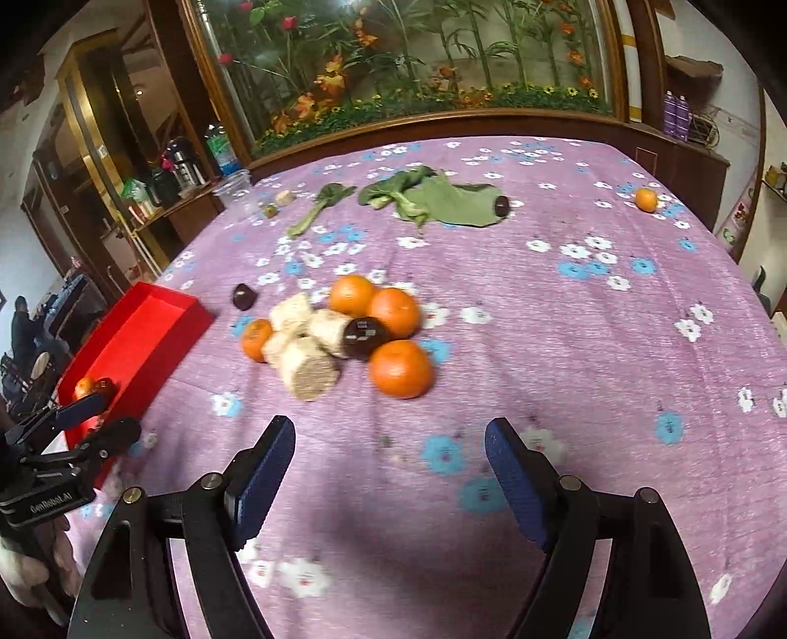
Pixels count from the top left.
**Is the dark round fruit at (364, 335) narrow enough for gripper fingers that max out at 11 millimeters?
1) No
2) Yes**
1

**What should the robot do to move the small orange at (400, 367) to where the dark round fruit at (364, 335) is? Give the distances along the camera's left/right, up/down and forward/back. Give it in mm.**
left 20 millimeters, up 17 millimeters, forward 15 millimeters

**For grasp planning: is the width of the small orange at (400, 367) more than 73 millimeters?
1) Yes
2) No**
2

